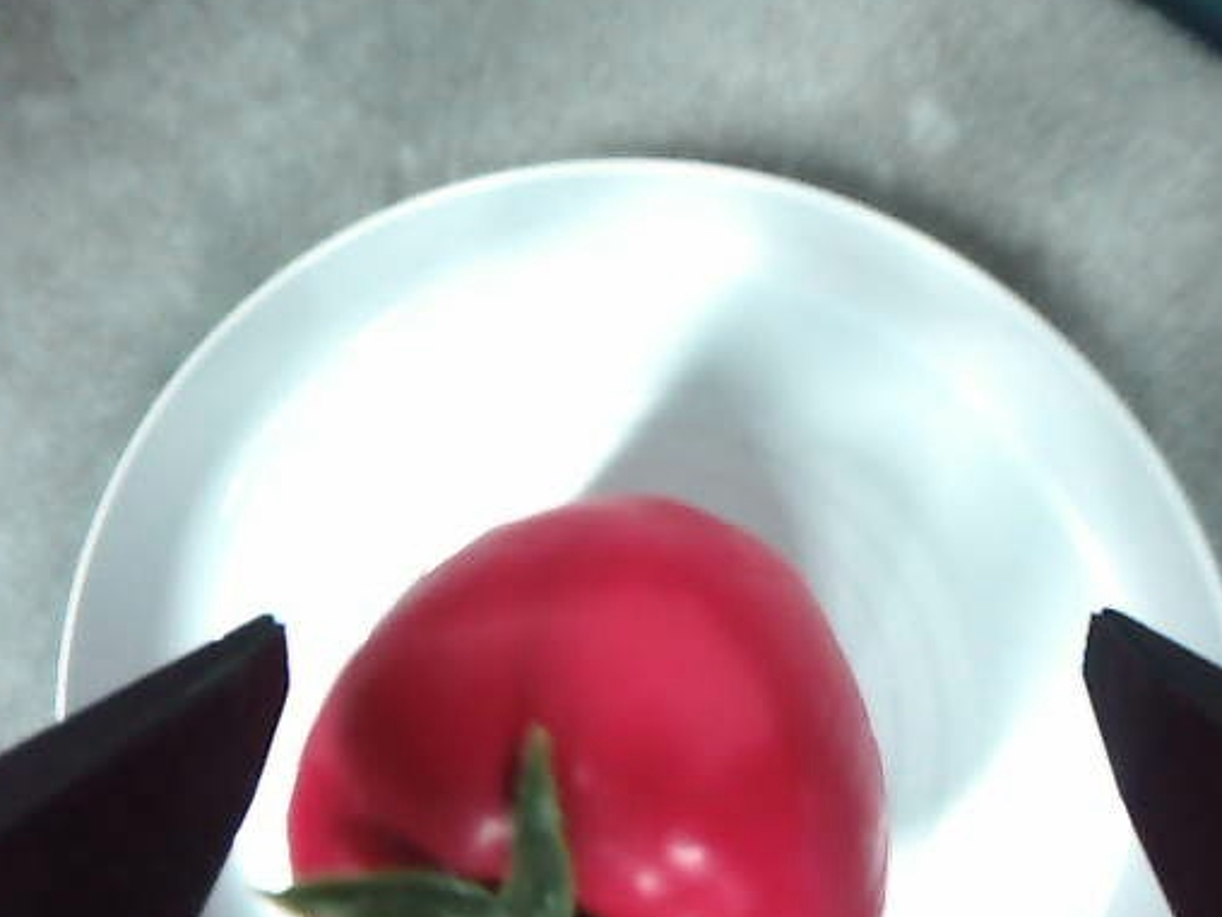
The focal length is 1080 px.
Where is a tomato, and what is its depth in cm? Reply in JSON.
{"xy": [631, 629], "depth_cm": 11.7}
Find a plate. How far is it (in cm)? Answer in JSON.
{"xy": [739, 342], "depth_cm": 17.5}
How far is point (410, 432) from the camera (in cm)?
18.4
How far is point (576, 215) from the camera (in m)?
0.171
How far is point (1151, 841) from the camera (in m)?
0.109
